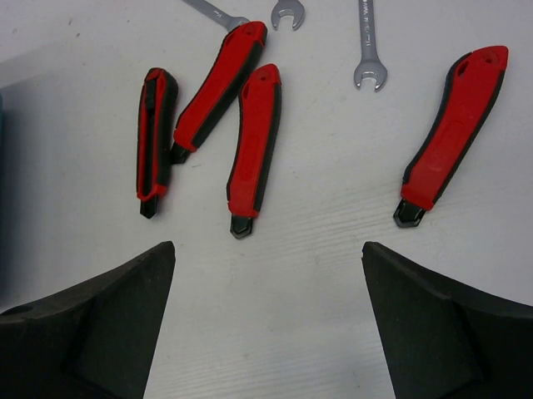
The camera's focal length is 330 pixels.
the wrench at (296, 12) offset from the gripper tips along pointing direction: 27.6 centimetres
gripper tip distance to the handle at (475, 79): 22.2 centimetres
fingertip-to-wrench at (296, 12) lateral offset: 3.1 centimetres to the right
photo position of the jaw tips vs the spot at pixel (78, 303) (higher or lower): higher
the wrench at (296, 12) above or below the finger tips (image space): above
